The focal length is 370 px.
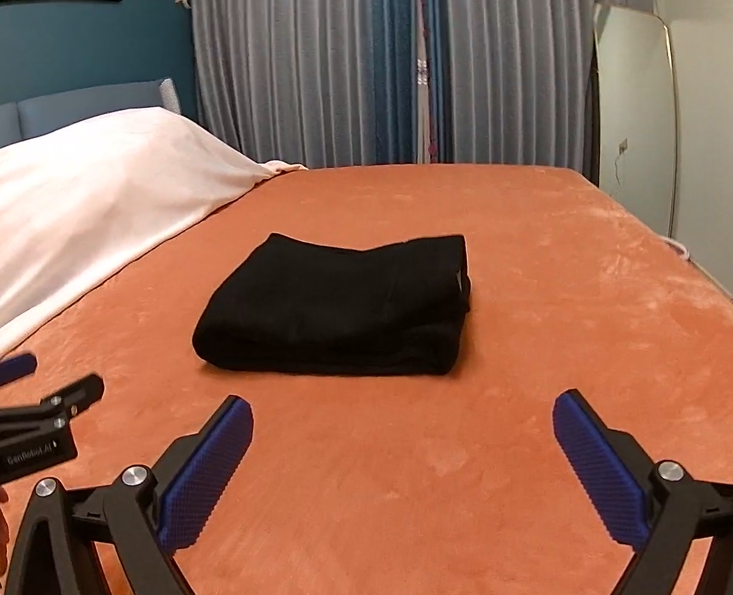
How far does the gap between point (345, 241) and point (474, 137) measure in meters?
1.36

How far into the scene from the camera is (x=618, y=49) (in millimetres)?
1502

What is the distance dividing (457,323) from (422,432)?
0.358 ft

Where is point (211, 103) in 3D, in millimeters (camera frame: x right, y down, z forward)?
(-1031, -1231, 2044)

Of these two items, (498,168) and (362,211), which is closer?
(362,211)

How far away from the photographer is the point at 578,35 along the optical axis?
129.9 centimetres

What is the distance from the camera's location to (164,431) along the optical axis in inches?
12.02

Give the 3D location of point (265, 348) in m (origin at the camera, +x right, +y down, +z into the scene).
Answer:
(-0.102, 0.051, 0.369)

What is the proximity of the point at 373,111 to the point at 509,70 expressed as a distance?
73.9 cm

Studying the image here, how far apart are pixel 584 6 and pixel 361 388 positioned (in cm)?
209.2

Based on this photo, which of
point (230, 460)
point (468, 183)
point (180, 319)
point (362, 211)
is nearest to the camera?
point (230, 460)

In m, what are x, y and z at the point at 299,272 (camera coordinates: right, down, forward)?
(-0.081, -0.029, 0.444)

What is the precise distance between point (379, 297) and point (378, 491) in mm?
192

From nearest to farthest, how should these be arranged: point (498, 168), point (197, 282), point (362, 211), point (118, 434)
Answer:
point (118, 434) < point (197, 282) < point (362, 211) < point (498, 168)

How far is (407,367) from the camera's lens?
353mm

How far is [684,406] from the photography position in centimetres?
24.8

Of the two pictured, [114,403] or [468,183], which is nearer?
[114,403]

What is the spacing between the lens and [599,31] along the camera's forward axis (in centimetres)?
140.4

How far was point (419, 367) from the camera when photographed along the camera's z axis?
35.2cm

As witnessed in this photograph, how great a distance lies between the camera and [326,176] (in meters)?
1.35

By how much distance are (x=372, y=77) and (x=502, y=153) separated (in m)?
0.78

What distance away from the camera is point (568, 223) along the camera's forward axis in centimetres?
69.9

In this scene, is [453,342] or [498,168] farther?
[498,168]
